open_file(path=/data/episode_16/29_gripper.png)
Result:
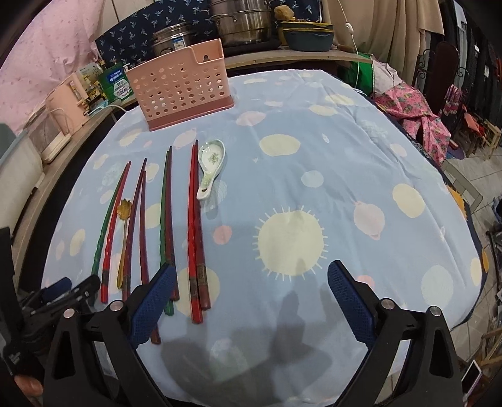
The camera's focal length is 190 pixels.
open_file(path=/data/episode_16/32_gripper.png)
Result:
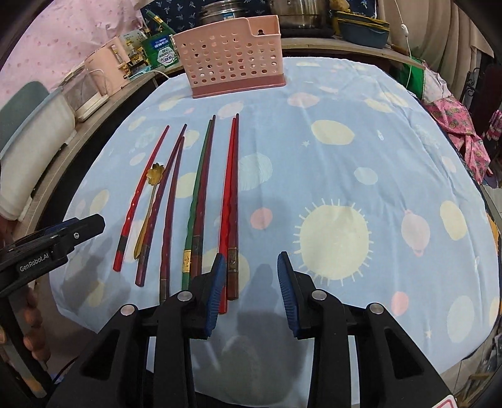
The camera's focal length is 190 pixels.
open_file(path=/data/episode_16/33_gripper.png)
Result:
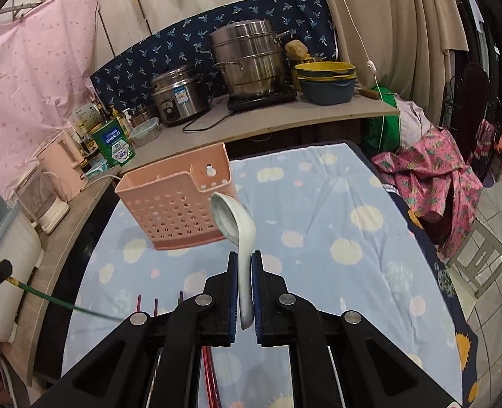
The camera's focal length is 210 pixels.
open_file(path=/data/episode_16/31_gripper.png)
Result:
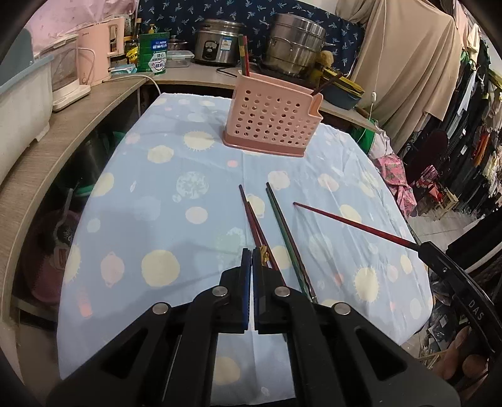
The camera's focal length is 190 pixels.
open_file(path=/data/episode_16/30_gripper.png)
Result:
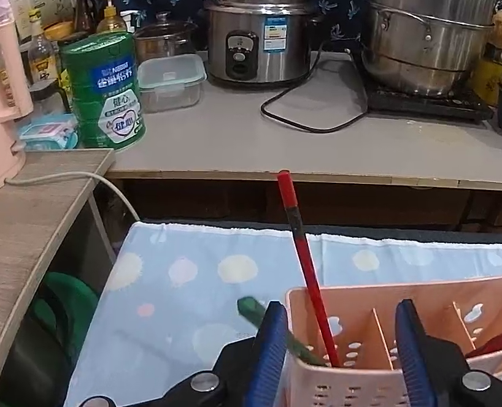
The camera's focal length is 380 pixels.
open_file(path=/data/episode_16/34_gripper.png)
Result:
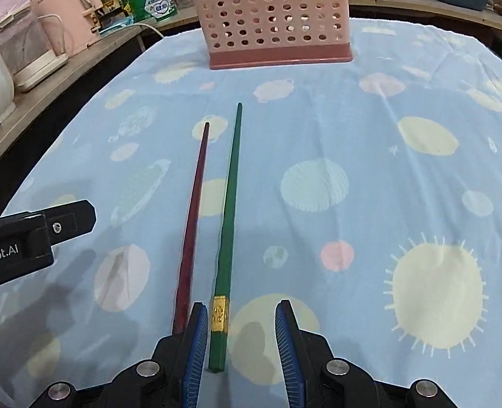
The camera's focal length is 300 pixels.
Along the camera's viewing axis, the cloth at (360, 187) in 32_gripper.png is 157 mm out.
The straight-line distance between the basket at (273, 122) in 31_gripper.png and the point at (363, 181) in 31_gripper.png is 279 mm.
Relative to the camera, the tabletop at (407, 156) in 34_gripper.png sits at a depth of 198 mm.
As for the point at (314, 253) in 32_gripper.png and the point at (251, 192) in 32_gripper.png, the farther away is the point at (251, 192) in 32_gripper.png.
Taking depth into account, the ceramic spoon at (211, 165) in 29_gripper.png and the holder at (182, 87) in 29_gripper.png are 191 mm apart.
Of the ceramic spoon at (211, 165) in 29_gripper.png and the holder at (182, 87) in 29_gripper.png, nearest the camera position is the ceramic spoon.
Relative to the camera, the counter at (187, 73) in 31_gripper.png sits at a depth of 620 mm.
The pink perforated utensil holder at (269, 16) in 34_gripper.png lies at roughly 300 mm from the camera.
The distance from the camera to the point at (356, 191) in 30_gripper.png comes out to 668 mm.
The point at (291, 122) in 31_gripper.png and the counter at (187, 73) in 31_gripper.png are 566 mm apart.
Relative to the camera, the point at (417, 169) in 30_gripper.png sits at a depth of 559 mm.
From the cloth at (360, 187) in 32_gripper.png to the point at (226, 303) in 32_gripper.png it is 149 mm.
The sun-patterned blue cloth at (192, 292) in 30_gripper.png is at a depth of 404 mm.
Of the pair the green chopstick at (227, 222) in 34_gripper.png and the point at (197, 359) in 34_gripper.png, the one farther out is the green chopstick at (227, 222) in 34_gripper.png.
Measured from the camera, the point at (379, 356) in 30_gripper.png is 237 mm away.
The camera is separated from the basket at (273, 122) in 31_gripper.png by 338 mm.
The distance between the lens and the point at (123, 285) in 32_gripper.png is 148 mm.
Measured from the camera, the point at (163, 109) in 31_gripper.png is 408 mm away.
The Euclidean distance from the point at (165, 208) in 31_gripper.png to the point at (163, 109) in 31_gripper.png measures 311 mm.
